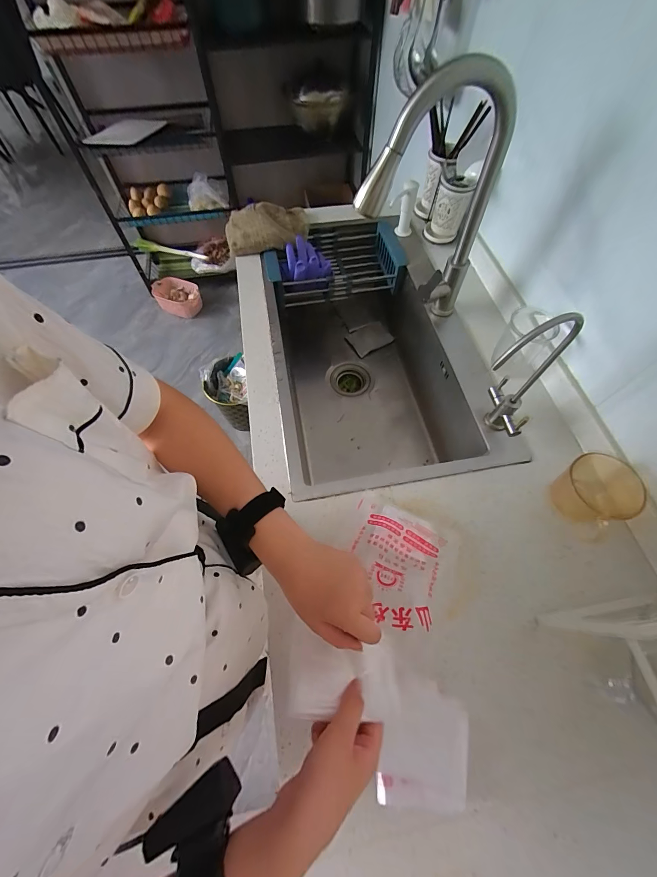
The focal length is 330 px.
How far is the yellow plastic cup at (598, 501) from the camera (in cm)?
51.2
